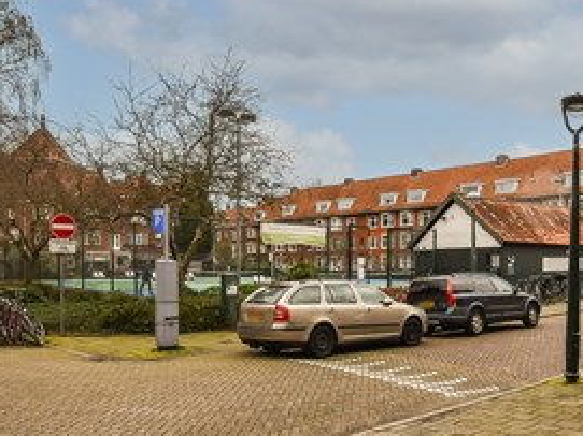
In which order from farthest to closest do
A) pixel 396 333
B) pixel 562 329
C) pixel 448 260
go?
1. pixel 448 260
2. pixel 562 329
3. pixel 396 333

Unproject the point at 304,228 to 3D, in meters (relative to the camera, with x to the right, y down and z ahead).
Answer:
(0.41, 0.31, 24.59)

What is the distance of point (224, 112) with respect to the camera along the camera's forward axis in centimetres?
2206

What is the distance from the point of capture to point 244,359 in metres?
14.8

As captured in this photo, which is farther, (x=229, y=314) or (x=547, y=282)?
(x=547, y=282)

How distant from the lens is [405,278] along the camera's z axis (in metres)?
31.0

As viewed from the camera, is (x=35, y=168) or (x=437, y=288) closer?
(x=437, y=288)

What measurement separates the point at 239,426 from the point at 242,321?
6.55 metres

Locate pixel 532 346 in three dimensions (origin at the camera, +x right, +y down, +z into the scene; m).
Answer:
(4.90, 2.60, 16.16)

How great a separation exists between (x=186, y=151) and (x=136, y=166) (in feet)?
5.64

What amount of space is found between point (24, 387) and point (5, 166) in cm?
1970

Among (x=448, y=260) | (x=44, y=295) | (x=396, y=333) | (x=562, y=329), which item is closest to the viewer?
(x=396, y=333)

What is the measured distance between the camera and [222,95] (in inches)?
906

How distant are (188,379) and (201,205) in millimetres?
11156

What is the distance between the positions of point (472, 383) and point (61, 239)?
10427 mm

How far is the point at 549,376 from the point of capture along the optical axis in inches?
473

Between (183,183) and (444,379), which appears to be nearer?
(444,379)

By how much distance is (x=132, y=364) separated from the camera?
14707 mm

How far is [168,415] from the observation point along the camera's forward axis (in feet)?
31.3

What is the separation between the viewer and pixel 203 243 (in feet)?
80.7

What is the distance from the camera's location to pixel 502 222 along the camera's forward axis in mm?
33987

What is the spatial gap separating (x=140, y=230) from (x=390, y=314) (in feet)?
50.5

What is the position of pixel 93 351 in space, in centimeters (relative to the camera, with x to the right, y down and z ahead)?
(-411, 275, 1695)
